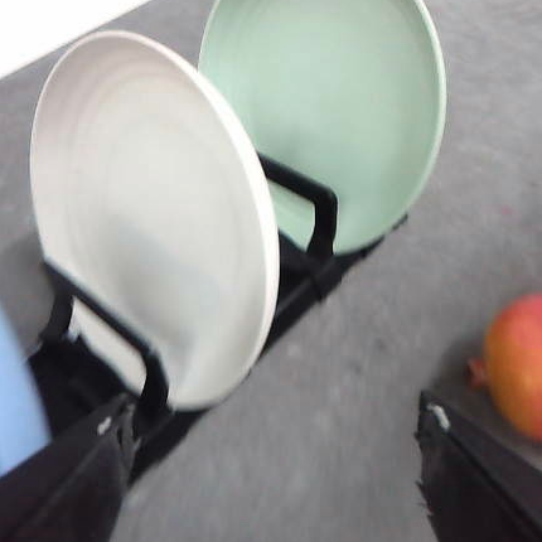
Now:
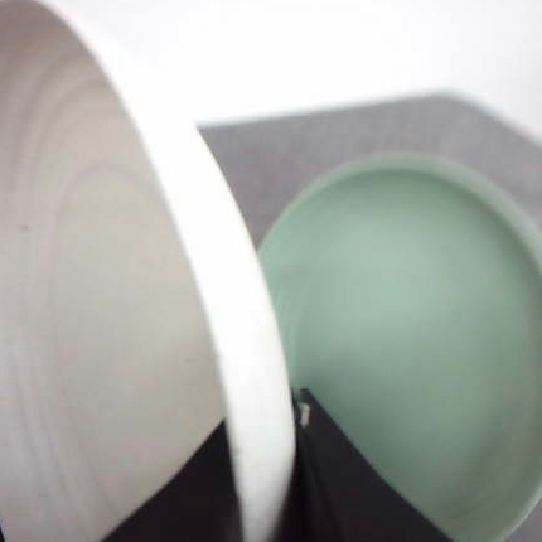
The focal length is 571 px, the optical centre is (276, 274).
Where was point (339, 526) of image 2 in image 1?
on the gripper
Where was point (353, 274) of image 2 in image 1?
[276, 52]
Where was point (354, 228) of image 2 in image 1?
[264, 15]
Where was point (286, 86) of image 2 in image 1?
out of view
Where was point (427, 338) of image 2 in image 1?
[344, 71]
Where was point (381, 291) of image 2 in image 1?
[300, 55]
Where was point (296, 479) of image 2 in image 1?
on the gripper
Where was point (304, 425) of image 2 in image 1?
on the gripper
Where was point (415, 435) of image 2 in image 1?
[358, 145]
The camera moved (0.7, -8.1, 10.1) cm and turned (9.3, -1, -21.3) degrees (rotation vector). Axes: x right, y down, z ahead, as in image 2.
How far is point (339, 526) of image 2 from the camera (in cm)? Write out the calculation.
In image 1: it moves with the camera, so can't triangulate
Estimated depth ≈ 7.7 cm
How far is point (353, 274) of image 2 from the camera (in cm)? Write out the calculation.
In image 1: (276, 52)
Lens distortion: small
Corrected for the turn = (276, 52) rotated by (-9.3, 1, 21.3) degrees = (346, 167)
Disparity in y = 167 − 274 = -107 px
Pixels from centre = 167 − 274 = -107 px
Depth = (focal length × move down − pixels from centre × move ahead) ÷ disparity = (571 × (-8.1) − (-107) × 10.1) ÷ (-107) = (-4625.1 − (-1080.7)) ÷ (-107) = -3544.4 ÷ (-107) = 33.1 cm
